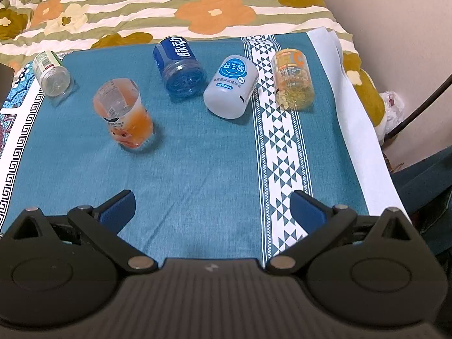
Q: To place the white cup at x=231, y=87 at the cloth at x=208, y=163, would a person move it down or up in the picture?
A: Down
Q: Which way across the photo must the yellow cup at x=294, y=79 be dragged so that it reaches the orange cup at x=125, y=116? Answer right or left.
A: Left
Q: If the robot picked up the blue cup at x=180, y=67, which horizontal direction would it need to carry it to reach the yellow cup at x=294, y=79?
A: Right
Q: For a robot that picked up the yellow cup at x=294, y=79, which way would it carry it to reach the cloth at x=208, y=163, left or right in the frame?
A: Left
